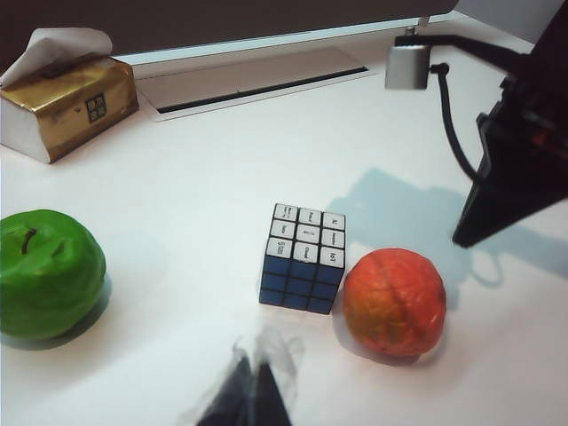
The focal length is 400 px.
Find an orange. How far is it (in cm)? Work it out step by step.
Position in the image: (393, 288)
Edge pixels: (394, 248), (394, 355)
Size in the image = 355 - 248 = 107 px
Real size: about 7.1 cm
Distance = focal length * real size / size in the image = 400 * 7.1 / 107 = 26.5 cm
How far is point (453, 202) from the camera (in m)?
0.445
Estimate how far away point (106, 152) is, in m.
0.425
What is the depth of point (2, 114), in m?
0.380
